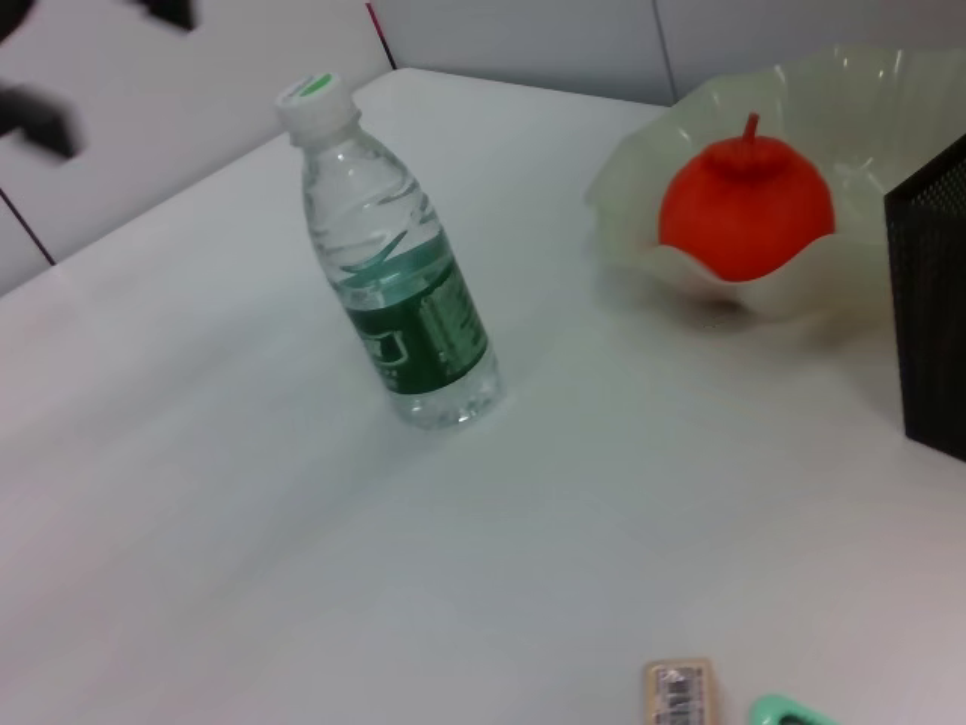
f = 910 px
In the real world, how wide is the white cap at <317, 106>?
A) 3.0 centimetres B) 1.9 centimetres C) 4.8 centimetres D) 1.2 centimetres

A

